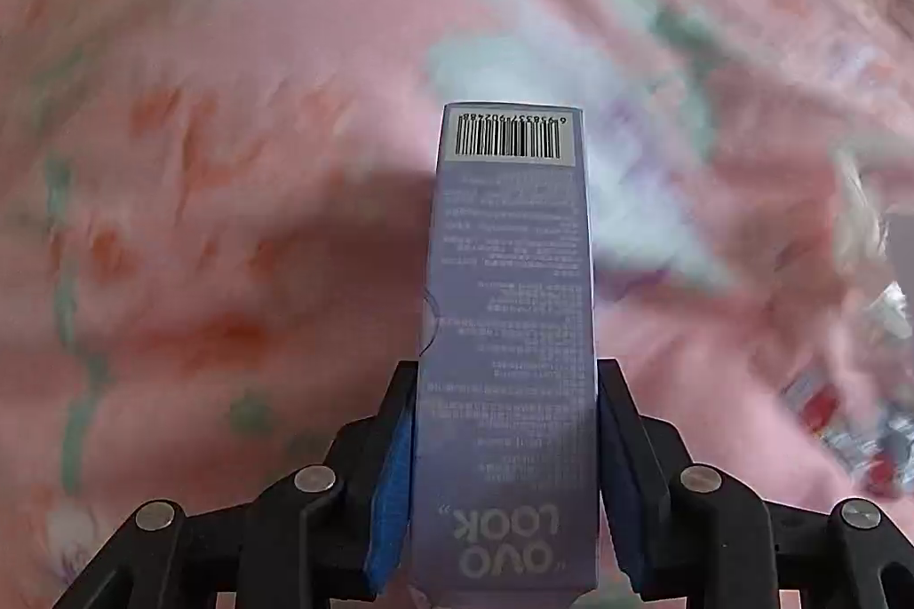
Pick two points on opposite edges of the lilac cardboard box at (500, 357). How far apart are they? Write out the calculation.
Real size ≈ 3.4 cm
Edge pixels: (419, 357), (595, 357)
Size in pixels = 595 - 419 = 176 px
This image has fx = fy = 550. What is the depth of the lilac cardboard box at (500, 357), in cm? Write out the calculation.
Distance from the camera = focal length × real size / size in pixels = 550 × 3.4 / 176 = 10.6 cm
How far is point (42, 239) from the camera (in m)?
0.129
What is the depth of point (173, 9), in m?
0.156
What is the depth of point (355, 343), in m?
0.144
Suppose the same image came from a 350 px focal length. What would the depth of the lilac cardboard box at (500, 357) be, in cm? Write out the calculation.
Distance from the camera = focal length × real size / size in pixels = 350 × 3.4 / 176 = 6.8 cm
